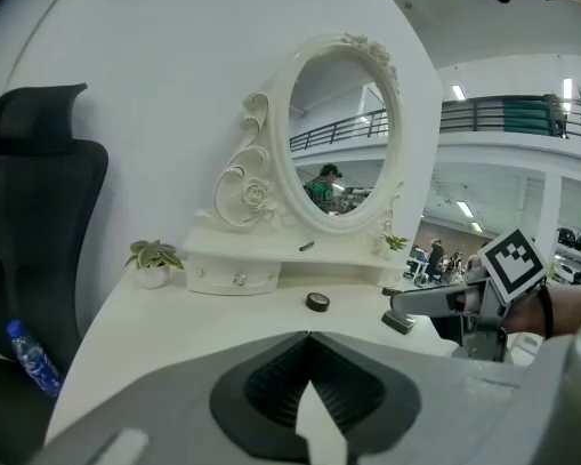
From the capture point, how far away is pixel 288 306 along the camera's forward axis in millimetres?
314

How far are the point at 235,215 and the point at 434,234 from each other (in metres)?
5.14

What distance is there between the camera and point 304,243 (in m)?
0.49

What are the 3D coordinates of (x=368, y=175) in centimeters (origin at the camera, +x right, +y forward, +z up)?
(177.4, 369.2, 135.2)

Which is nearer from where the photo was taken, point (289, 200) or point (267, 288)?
point (267, 288)

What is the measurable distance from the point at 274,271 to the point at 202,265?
13.6cm

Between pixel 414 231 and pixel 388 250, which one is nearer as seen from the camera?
pixel 388 250

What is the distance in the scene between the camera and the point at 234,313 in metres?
0.26

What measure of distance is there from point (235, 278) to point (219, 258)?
4.3 centimetres

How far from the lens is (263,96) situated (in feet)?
1.10

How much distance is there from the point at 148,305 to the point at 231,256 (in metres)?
0.15

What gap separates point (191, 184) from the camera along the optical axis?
15.85 inches

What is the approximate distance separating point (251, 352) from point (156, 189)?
469 millimetres

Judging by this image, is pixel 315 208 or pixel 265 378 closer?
pixel 265 378

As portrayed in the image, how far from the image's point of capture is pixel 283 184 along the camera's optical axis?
412 millimetres

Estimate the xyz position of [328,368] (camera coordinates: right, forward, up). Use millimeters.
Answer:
(20, 77, -74)

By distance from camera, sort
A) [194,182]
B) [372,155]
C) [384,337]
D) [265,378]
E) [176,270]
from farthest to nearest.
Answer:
[372,155], [194,182], [176,270], [384,337], [265,378]

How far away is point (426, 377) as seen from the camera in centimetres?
4.0

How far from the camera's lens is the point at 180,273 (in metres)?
0.32

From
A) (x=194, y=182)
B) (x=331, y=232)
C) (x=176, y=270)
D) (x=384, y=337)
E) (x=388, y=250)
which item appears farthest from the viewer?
(x=388, y=250)

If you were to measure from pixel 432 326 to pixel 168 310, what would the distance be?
57.9 centimetres

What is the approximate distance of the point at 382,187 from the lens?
0.60 m

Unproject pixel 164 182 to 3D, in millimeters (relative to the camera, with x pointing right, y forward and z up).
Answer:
(-314, 381, 129)
